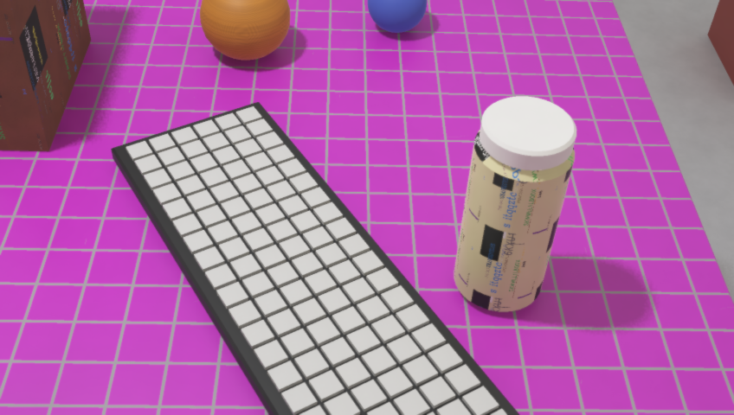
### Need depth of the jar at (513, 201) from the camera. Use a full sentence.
The jar at (513, 201) is at a depth of 55.3 cm.

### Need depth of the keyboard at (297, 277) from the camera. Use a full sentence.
The keyboard at (297, 277) is at a depth of 62.4 cm.

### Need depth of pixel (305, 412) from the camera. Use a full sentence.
Pixel (305, 412) is at a depth of 54.5 cm.

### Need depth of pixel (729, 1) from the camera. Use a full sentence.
Pixel (729, 1) is at a depth of 203.8 cm.

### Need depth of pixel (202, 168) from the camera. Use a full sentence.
Pixel (202, 168) is at a depth of 70.1 cm.

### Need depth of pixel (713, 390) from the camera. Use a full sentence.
Pixel (713, 390) is at a depth of 59.0 cm.

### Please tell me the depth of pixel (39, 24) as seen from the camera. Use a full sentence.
The distance between the lens and pixel (39, 24) is 70.3 cm.

